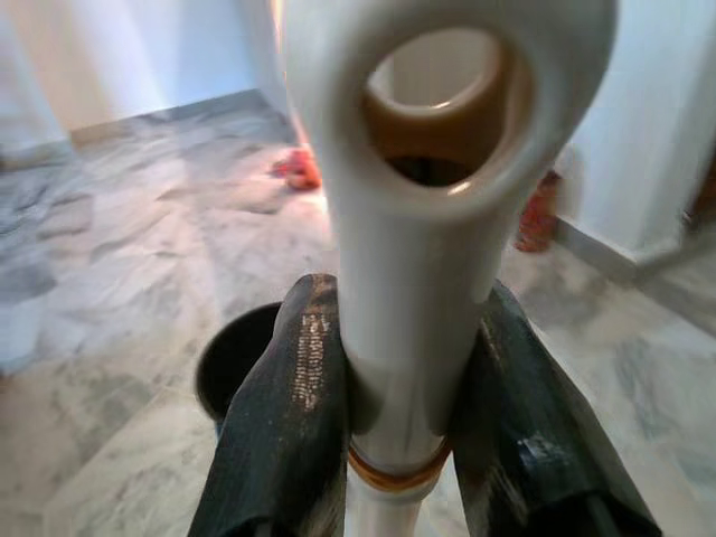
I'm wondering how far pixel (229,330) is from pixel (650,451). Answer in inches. 32.4
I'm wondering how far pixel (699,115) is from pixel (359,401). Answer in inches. 45.8
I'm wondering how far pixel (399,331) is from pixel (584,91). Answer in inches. 1.7
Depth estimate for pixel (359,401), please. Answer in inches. 2.9
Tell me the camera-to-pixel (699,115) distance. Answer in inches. 37.0
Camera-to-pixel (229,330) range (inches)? 32.8
